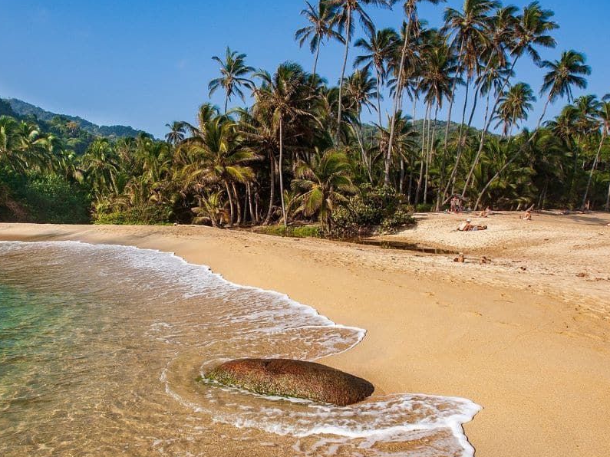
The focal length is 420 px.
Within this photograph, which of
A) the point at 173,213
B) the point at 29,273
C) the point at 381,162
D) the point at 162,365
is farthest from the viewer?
the point at 381,162

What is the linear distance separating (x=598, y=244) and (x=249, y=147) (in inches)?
802

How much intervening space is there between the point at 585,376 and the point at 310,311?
173 inches

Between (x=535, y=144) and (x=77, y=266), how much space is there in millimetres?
45985

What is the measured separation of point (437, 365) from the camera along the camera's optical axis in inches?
227

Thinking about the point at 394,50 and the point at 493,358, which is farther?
the point at 394,50

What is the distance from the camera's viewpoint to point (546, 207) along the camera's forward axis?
5549cm

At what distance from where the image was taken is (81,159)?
45793mm

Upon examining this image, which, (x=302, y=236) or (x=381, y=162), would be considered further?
(x=381, y=162)

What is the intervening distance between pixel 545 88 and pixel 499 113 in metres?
5.77

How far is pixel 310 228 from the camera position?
90.4 feet

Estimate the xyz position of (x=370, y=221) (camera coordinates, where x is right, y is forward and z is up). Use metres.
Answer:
(3.85, 27.18, 0.35)

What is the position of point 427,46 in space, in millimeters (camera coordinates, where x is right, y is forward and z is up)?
(9168, 35914, 14129)

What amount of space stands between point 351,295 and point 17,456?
7085mm

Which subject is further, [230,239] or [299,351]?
[230,239]

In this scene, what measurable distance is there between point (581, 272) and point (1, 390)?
15.6m

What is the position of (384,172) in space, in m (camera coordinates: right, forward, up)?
(6.89, 40.47, 4.94)

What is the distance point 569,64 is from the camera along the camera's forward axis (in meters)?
42.3

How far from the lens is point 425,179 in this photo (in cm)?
4173

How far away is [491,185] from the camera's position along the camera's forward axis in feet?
141

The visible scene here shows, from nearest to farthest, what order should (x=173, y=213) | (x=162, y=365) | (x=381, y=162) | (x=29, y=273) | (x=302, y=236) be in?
(x=162, y=365) < (x=29, y=273) < (x=302, y=236) < (x=173, y=213) < (x=381, y=162)

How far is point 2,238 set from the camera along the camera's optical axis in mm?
22030

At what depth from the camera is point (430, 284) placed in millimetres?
10669
